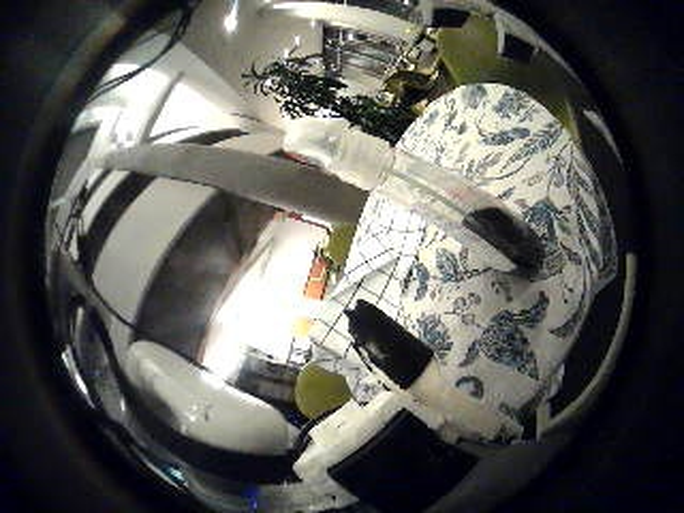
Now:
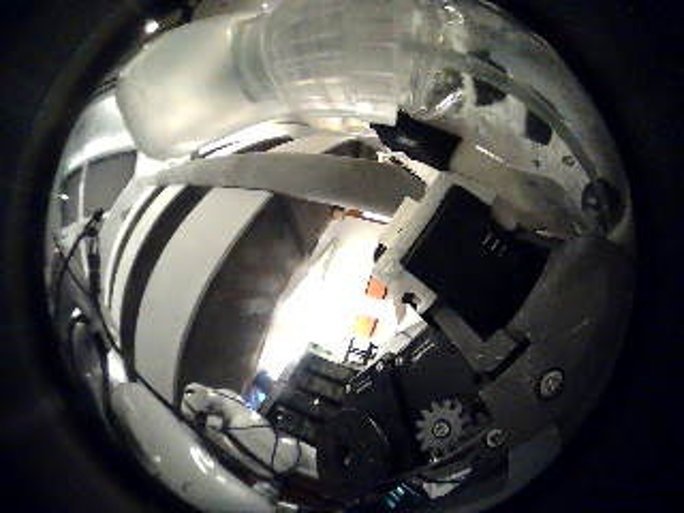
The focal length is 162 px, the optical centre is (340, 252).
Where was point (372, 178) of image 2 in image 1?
[318, 186]
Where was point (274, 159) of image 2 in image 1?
[223, 155]
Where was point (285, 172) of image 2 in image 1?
[233, 169]
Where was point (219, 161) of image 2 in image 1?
[167, 150]
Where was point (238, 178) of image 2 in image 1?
[186, 171]
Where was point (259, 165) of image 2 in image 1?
[207, 160]
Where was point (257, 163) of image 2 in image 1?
[205, 158]
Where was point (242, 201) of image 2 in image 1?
[189, 194]
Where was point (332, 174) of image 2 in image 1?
[279, 177]
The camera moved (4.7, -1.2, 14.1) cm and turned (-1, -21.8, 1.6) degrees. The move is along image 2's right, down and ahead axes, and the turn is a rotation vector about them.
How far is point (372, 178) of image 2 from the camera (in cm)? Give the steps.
Same point in image 1: (318, 186)
Lens distortion: small
Without the rotation = (318, 186) rotated by (1, 21.8, -1.6) degrees = (379, 181)
Disparity in x = 379 − 372 = 7 px, too small to triangulate
Depth ≈ 182.9 cm
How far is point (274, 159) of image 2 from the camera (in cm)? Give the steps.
Same point in image 1: (223, 155)
Lens distortion: too large to triangulate
Depth ≈ 202.2 cm
